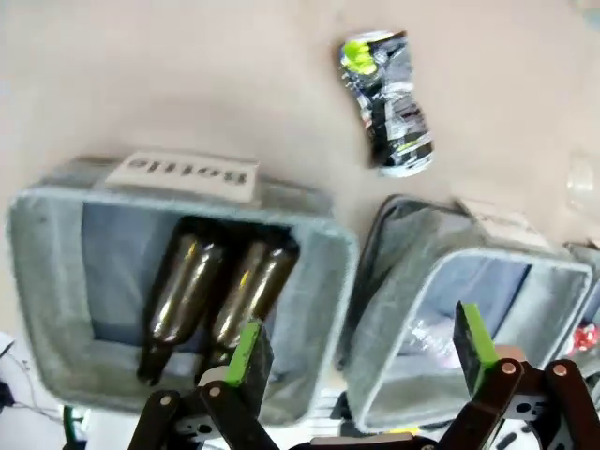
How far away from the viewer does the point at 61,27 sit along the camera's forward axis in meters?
0.223

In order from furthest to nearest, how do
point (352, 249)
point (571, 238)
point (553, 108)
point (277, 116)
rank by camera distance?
point (571, 238) > point (553, 108) > point (277, 116) > point (352, 249)

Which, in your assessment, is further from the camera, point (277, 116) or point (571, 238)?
point (571, 238)

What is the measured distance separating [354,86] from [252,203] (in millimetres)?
133

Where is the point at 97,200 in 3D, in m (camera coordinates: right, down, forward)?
(-0.139, -0.021, 0.205)

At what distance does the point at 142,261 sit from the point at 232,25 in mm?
236

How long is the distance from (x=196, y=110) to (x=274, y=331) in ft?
0.791

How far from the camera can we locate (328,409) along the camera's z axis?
2.003ft

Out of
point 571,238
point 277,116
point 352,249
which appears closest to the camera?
point 352,249

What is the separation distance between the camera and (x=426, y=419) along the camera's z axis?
1.186 feet

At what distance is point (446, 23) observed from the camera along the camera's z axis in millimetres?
287

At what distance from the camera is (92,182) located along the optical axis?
218 mm

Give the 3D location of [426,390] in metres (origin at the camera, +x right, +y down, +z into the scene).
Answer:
(0.168, 0.214, 0.398)

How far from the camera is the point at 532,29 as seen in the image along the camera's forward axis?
303 mm

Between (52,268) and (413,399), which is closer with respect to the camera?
(52,268)

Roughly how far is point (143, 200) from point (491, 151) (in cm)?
36.1

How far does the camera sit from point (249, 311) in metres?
0.291

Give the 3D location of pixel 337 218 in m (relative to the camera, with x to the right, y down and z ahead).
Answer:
(0.038, -0.011, 0.337)

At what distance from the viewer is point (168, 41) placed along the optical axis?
253mm

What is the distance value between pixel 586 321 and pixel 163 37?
0.820 meters

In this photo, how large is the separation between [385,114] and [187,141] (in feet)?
0.571

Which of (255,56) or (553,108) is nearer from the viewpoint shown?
(255,56)

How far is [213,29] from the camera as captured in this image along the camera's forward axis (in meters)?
0.257
